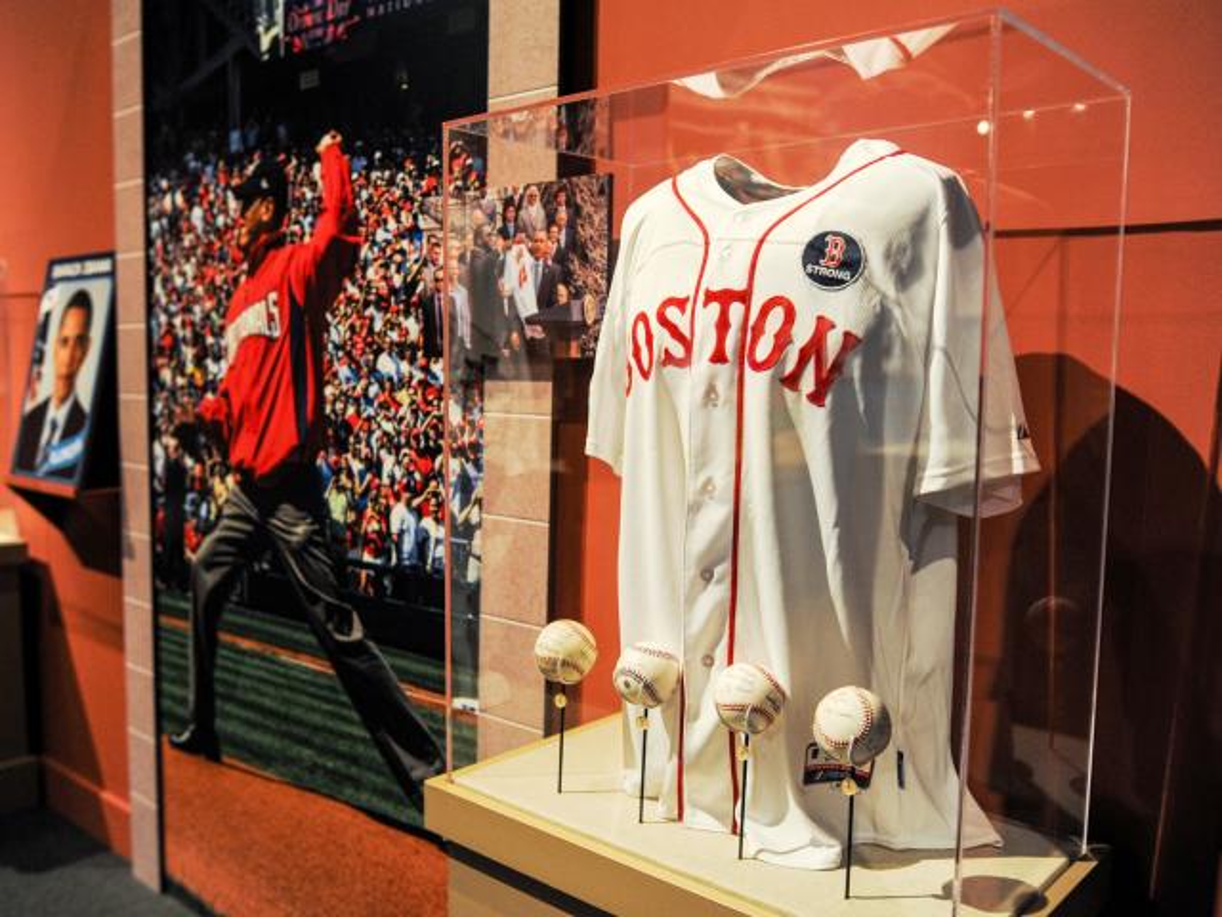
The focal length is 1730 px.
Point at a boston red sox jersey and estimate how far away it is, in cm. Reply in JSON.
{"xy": [804, 472], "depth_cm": 169.7}
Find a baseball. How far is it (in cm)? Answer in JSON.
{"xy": [852, 725], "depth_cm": 161.1}
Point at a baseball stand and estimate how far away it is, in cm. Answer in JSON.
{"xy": [743, 797], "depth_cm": 171.6}
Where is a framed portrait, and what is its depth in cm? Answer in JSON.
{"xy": [65, 375], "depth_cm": 335.4}
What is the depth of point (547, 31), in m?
2.30
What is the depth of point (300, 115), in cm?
275.2
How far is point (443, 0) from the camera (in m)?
2.45
